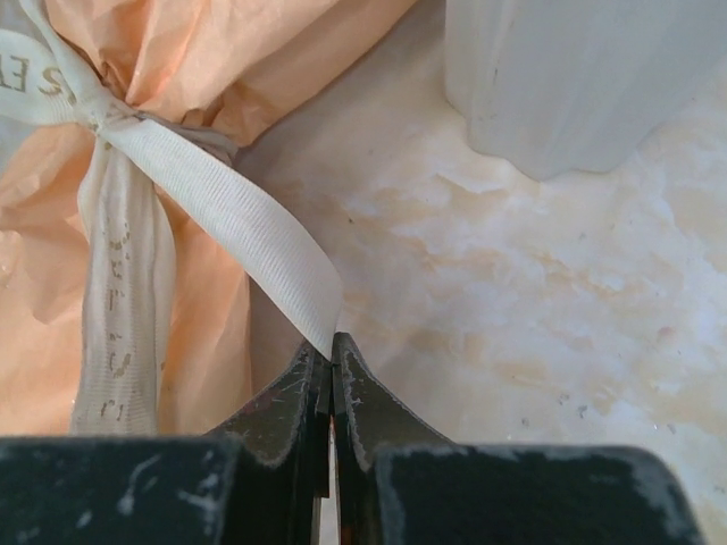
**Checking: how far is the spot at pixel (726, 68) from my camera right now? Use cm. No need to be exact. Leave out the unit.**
18

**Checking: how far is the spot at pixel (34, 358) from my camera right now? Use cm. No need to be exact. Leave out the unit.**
13

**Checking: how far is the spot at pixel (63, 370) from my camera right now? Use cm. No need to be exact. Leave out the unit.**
13

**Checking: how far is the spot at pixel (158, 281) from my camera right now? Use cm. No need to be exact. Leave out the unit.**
12

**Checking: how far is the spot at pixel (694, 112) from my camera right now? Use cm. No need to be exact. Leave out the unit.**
18

